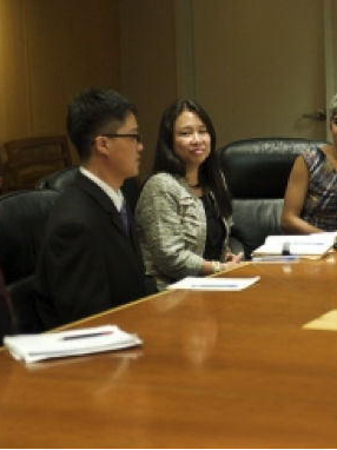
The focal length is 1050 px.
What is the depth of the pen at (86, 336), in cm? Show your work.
Opposite edges: (61, 338), (112, 332)
Real span across the line of sight: about 12.3 cm
Apparent span = sqrt((112 - 61)^2 + (338 - 332)^2) = 51 px
Distance = focal length * real span / apparent span = 1050 * 12.3 / 51 = 253.2 cm
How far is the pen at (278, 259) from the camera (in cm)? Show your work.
Opposite edges: (251, 258), (300, 258)
Real span across the line of sight: about 17.3 cm
Apparent span = 300 - 251 = 49 px
Distance = focal length * real span / apparent span = 1050 * 17.3 / 49 = 370.7 cm
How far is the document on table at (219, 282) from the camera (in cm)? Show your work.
Opposite edges: (171, 284), (255, 283)
Real span across the line of sight: about 25.8 cm
Apparent span = sqrt((255 - 171)^2 + (284 - 283)^2) = 84 px
Distance = focal length * real span / apparent span = 1050 * 25.8 / 84 = 322.5 cm
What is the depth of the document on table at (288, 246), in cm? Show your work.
Opposite edges: (254, 250), (331, 250)
Real span across the line of sight: about 28.3 cm
Apparent span = 331 - 254 = 77 px
Distance = focal length * real span / apparent span = 1050 * 28.3 / 77 = 385.9 cm
